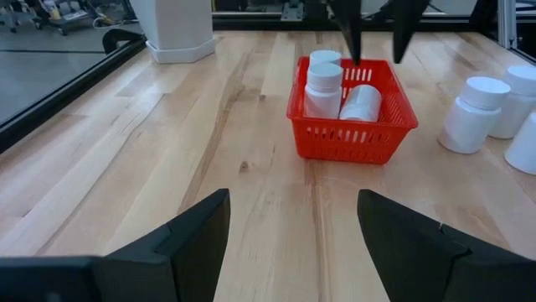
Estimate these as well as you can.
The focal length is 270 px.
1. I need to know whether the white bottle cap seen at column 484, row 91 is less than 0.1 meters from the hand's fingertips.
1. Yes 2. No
2. No
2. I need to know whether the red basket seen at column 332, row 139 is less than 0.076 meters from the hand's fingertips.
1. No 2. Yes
1. No
